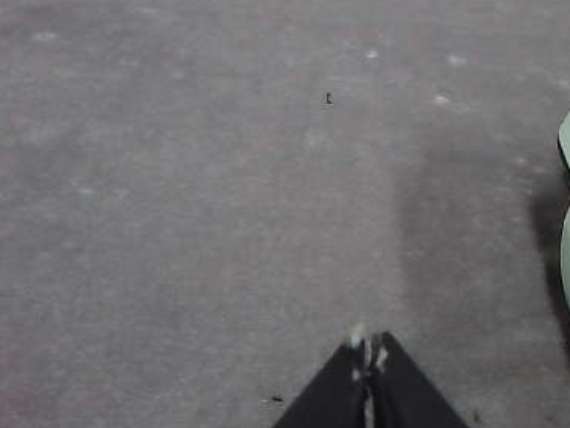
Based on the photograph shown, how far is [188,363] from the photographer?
27.1 centimetres

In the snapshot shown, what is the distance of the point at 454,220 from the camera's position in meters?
0.34

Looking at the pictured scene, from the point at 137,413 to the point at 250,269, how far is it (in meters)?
0.08

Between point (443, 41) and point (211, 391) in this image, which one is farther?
point (443, 41)

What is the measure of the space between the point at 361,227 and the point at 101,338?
12.8 cm

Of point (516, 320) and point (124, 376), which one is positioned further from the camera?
point (516, 320)

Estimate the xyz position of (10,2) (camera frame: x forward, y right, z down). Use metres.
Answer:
(0.568, -0.210, -0.164)

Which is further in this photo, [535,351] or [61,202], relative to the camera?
[61,202]

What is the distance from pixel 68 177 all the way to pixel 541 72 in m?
0.33

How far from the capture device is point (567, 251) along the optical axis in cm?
27.7

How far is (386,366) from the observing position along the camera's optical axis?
4.14 inches

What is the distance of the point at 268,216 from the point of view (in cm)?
34.6

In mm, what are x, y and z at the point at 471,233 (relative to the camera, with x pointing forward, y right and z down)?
(337, 91, 10)

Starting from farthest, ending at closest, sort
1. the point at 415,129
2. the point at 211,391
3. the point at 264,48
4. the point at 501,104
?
the point at 264,48, the point at 501,104, the point at 415,129, the point at 211,391

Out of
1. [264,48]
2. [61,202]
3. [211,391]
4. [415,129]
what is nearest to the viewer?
[211,391]

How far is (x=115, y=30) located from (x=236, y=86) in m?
0.13

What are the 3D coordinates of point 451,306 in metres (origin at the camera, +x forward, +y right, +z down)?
(0.295, 0.071, 0.039)

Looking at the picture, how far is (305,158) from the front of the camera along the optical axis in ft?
1.28

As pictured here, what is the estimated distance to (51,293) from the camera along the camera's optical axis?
0.30 meters

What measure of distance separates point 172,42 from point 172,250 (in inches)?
9.40

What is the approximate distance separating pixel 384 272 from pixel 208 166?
0.396ft

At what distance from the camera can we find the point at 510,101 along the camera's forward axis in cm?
45.6

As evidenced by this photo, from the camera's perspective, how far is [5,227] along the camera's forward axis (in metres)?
0.34
